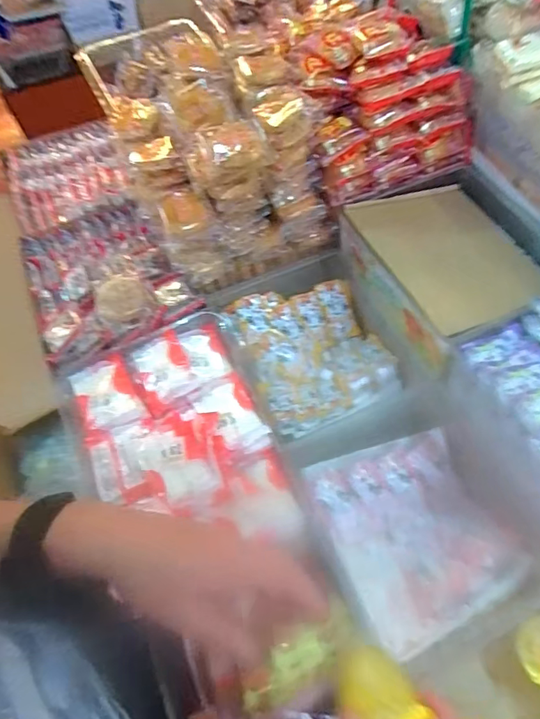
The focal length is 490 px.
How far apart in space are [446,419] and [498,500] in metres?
0.13

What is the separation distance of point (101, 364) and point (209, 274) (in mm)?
221

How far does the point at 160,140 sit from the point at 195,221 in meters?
0.16

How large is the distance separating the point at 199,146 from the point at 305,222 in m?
0.20

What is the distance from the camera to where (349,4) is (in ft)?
2.89

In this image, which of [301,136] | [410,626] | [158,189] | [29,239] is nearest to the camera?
[410,626]

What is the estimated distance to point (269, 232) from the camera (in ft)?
2.65

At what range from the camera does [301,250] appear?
2.751 feet

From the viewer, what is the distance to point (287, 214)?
786mm

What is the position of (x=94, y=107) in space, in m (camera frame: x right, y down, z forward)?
(-0.598, -0.868, 1.755)

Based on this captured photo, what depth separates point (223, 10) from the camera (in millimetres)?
1005

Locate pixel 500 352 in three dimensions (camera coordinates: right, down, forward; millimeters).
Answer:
(303, -9, 621)

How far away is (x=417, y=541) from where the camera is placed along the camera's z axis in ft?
2.14

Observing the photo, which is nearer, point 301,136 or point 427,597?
point 427,597

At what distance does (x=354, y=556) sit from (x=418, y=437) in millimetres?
196

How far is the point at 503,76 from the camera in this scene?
0.63 meters

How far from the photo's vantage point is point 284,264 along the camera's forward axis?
0.86 m

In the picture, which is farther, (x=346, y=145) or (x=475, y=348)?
(x=346, y=145)

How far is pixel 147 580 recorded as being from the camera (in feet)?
1.23

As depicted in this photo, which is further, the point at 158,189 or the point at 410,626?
the point at 158,189

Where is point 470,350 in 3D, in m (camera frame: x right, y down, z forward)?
(0.264, -0.012, 0.625)

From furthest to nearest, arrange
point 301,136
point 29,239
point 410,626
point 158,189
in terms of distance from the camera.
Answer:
point 29,239
point 158,189
point 301,136
point 410,626

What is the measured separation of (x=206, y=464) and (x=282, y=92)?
550 millimetres
